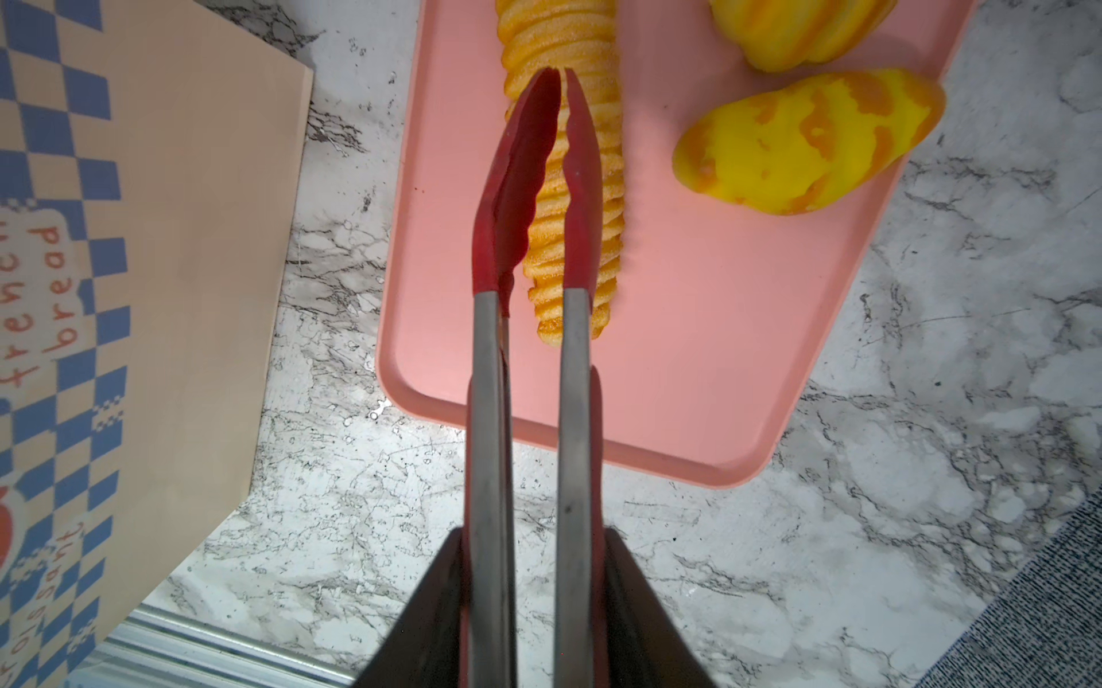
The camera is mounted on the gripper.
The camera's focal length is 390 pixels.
(1) Which is nearer to the camera, would you say: the ridged baguette or the pink tray?
Solution: ridged baguette
(2) How far should the jaws open to grab the oval loaf in centimeters? Leave out the unit.
Solution: 5.9
(3) How far does the ridged bun lie from the point of view of this shot in centimeters? Leave out the unit.
Solution: 17.2
